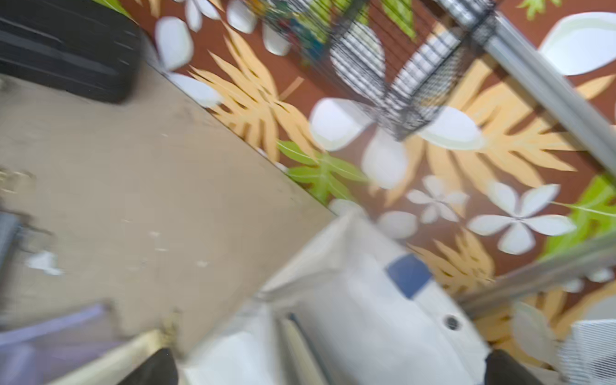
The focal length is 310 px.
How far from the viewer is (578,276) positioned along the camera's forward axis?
46.5cm

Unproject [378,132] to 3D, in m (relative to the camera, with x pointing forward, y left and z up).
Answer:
(0.494, -0.114, 0.090)

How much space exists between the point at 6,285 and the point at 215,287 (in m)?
0.207

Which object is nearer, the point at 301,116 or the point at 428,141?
the point at 428,141

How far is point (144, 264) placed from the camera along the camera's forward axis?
408mm

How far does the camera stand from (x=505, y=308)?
0.558 m

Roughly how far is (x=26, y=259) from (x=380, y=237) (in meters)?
0.378

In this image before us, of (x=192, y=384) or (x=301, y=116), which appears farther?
(x=301, y=116)

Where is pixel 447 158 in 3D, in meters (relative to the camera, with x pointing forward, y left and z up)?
(0.472, -0.220, 0.049)

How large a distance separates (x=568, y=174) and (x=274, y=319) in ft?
1.484

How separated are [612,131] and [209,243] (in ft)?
1.743

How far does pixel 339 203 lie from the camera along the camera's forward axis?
617mm

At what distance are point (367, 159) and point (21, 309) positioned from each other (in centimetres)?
46.6

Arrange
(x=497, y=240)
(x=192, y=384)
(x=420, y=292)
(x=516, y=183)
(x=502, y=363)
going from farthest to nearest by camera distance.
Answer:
(x=497, y=240) → (x=516, y=183) → (x=192, y=384) → (x=420, y=292) → (x=502, y=363)

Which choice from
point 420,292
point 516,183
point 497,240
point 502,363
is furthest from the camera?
point 497,240

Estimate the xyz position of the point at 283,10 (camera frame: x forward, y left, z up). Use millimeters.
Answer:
(327, 25, 178)

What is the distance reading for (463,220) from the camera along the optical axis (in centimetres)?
52.7

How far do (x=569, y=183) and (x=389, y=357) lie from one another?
1.131 feet

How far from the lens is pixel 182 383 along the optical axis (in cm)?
34.9

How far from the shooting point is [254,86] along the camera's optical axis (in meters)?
0.538

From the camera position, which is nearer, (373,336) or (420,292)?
(420,292)

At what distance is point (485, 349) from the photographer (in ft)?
0.976

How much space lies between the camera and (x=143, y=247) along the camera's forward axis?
0.418m
